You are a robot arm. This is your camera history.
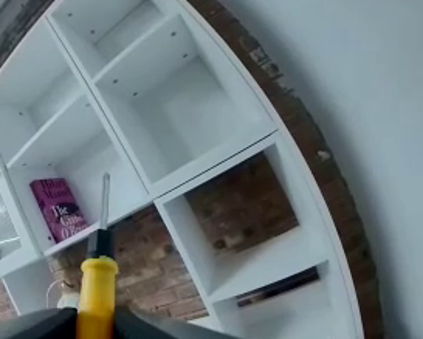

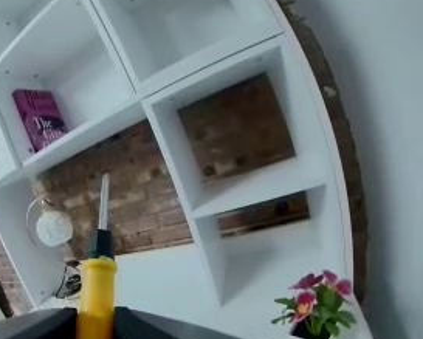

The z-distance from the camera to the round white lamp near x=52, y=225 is 0.636 m.
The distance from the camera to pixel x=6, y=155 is 0.493 m.
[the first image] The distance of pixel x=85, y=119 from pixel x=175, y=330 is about 0.717 m.
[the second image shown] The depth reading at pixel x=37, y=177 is 0.864 m.
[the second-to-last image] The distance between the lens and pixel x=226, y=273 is 0.604 m.
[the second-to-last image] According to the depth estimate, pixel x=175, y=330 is 0.076 m from the camera.
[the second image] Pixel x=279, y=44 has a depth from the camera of 0.422 m.
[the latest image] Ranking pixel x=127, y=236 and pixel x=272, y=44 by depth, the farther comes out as pixel x=127, y=236.
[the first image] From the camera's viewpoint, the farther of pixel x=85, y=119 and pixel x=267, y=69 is pixel x=267, y=69.
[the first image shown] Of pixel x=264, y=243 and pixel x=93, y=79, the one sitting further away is pixel x=264, y=243.
